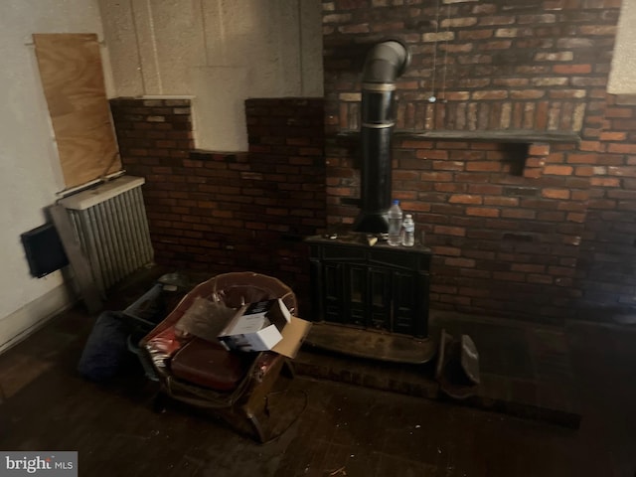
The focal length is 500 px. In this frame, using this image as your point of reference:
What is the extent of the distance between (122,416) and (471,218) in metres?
2.46

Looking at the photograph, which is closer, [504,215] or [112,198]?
[504,215]

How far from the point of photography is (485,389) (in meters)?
2.83

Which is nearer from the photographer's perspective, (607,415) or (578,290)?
(607,415)

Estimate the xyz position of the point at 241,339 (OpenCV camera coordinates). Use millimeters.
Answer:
(-386, 513, 2541)

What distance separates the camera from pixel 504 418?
9.06ft

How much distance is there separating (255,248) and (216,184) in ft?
2.06

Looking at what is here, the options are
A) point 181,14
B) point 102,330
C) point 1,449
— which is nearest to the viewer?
point 1,449

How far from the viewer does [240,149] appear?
3.99 meters

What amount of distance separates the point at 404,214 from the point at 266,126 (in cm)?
127

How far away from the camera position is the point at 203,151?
13.4ft

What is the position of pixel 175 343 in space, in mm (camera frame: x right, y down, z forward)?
(-778, 572, 2727)

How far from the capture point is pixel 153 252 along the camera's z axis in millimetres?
4578

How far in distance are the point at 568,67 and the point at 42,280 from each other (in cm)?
377

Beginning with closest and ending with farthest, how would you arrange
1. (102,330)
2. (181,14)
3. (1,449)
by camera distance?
(1,449), (102,330), (181,14)

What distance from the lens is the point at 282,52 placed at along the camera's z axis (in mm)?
3611

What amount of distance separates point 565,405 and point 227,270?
9.20ft

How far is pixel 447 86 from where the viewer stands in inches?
119

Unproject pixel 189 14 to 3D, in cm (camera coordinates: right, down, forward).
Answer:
(-96, -167, 374)

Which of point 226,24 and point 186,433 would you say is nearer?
point 186,433

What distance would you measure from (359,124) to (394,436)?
1.89 m

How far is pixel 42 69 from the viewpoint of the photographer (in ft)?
11.5

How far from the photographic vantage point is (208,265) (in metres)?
4.45
